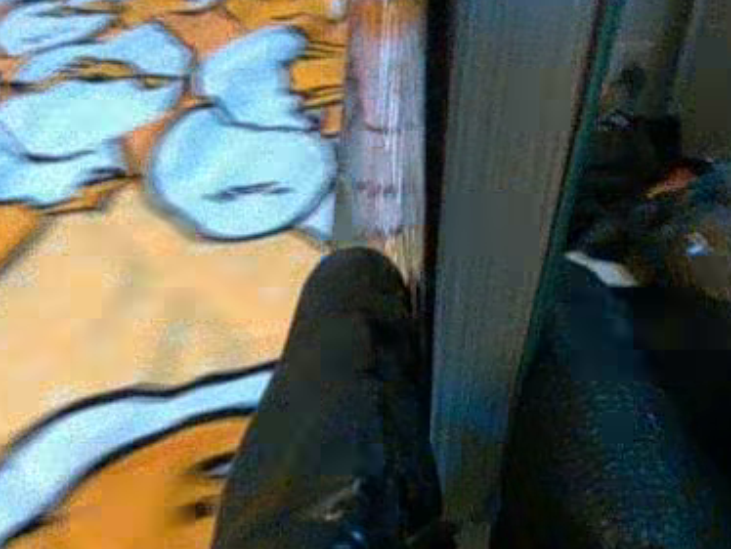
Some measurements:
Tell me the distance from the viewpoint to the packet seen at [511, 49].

5.7 centimetres

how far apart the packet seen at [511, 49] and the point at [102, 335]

31.5 centimetres

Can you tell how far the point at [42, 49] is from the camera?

61.8 centimetres

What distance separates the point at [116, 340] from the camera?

34.0 centimetres

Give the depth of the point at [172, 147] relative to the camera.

47.3 centimetres

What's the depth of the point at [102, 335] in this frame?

34.3 centimetres

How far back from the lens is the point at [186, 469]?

28.9 centimetres

